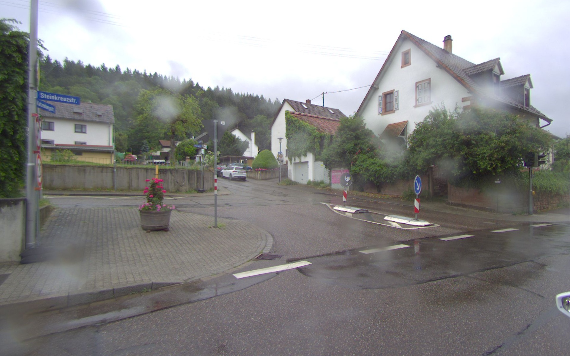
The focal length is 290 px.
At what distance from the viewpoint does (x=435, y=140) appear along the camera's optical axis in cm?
1524

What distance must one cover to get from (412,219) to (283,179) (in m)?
19.2

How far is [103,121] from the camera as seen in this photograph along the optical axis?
5090 cm

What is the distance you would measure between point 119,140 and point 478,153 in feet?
266

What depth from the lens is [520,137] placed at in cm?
1316

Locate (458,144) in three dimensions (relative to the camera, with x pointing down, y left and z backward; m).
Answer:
(-1.71, -8.46, -14.43)

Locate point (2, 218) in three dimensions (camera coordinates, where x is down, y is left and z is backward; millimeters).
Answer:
(626, 4856, -4993)

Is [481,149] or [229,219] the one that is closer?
[229,219]

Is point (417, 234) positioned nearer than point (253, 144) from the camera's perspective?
Yes

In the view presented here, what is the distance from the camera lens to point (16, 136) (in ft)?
22.0

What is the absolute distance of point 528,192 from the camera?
1483 centimetres

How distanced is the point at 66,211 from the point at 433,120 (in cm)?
1674

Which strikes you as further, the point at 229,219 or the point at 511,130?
the point at 511,130

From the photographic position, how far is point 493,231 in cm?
1493

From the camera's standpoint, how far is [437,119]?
52.6 ft

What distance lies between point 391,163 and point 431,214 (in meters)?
9.51

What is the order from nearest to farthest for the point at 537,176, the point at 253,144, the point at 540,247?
the point at 540,247 → the point at 537,176 → the point at 253,144

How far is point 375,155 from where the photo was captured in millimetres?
20945

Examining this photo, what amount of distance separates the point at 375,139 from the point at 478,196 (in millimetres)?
8104

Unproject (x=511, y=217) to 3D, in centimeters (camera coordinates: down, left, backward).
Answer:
(158, -986, -1288)

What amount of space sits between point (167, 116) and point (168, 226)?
17.0m

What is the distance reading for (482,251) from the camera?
15.1m

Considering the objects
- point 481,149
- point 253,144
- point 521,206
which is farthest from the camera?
point 253,144
